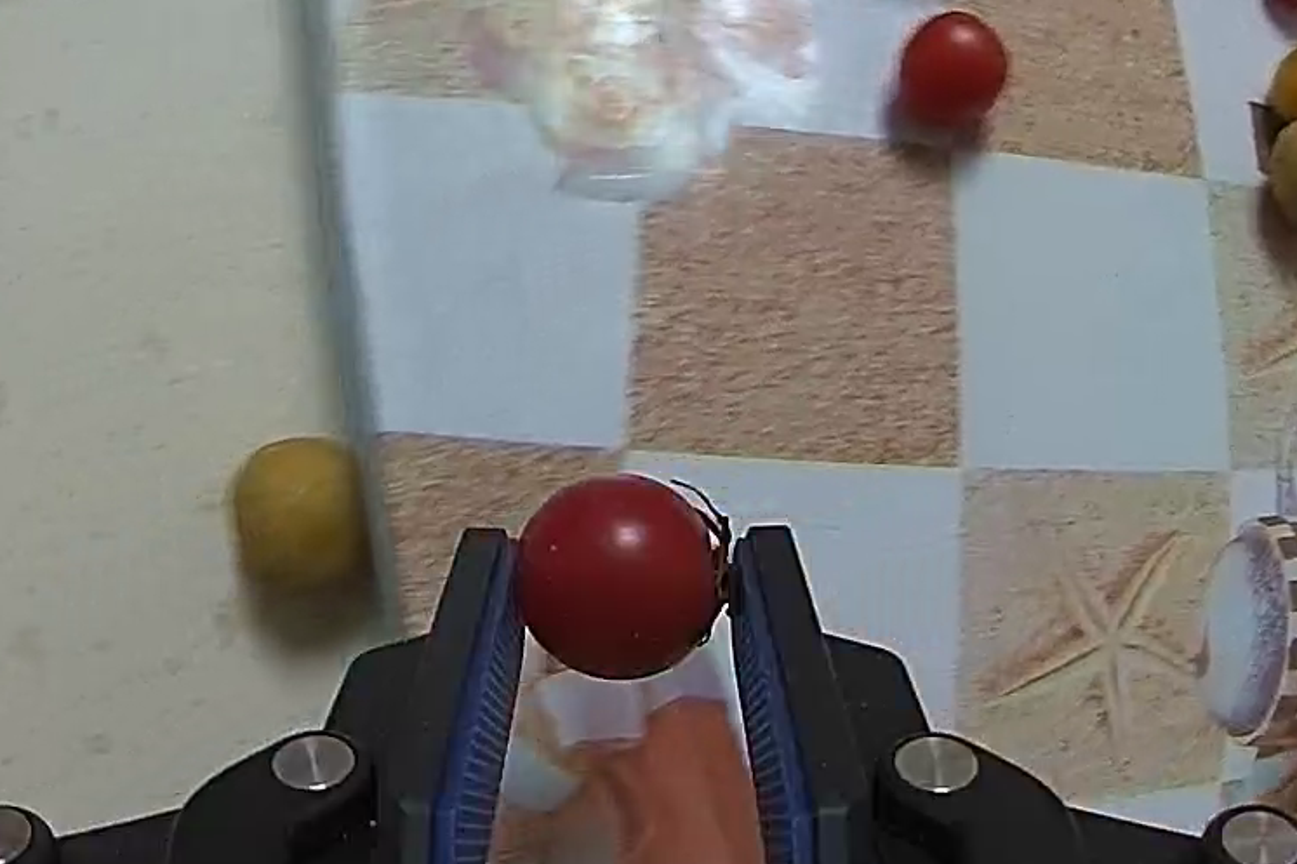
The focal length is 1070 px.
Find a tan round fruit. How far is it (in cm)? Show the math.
Location: (292, 496)
Edges: (288, 438), (307, 590)
Span in the image = sqrt((307 - 288)**2 + (590 - 438)**2) = 153 px
Actual span ~ 2.5 cm
Distance from the camera = focal length * actual span / span in the image = 1070 * 2.5 / 153 = 17.5 cm
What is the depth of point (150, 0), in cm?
20.4
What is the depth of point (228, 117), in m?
0.20
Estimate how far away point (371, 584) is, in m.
0.18
